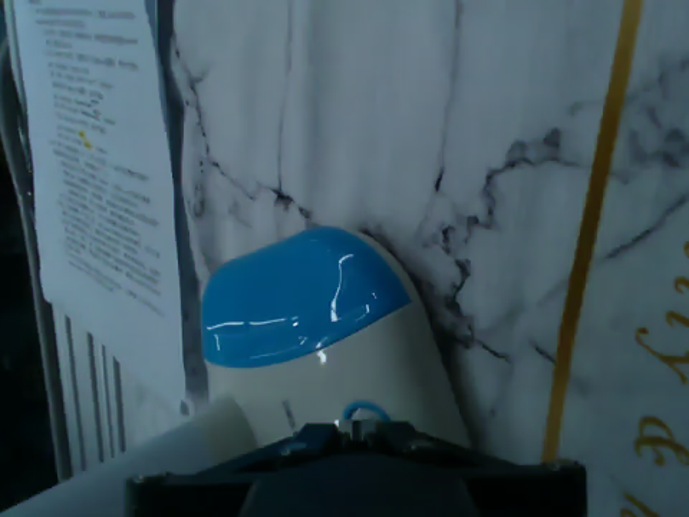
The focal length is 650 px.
In this image, the depth of the spot at pixel (398, 234) is roughly 23 centimetres.
The depth of the spot at pixel (467, 50) is 19 centimetres.
Looking through the camera, the spot at pixel (369, 197) is about 23 centimetres away.
Taking depth into account, the spot at pixel (399, 128) and the spot at pixel (329, 121) are 3 centimetres apart.
